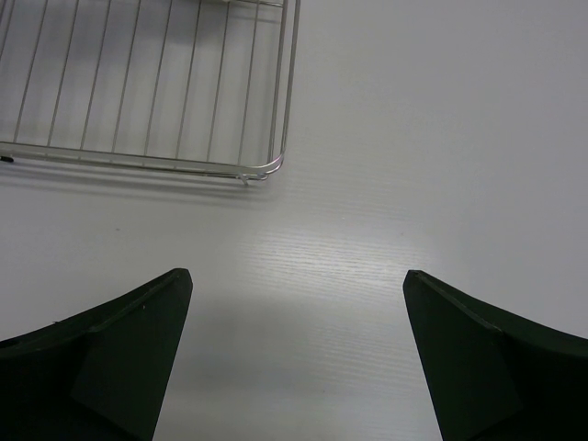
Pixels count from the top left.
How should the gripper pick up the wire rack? Grip its outer rim firmly
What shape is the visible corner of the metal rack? The corner is rounded.
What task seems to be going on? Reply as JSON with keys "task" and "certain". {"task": "gripper moving near a wire rack on a table", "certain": false}
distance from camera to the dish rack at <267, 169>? I'd estimate 33.3 centimetres.
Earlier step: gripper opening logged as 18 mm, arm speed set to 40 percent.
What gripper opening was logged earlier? 18 mm
